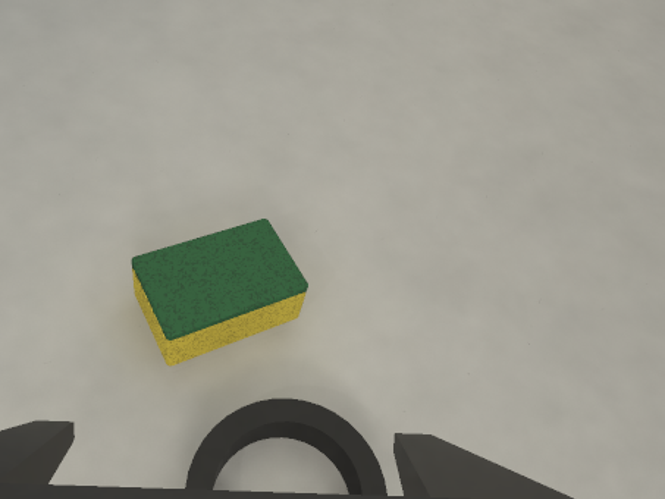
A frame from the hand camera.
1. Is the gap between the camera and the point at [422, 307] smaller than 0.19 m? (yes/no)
No
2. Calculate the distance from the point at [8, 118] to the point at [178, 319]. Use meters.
0.239 m
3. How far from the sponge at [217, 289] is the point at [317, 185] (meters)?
0.153 m
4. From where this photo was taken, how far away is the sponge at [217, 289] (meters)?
0.344 m
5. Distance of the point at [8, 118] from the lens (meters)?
0.442 m
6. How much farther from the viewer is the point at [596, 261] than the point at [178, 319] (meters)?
0.153 m
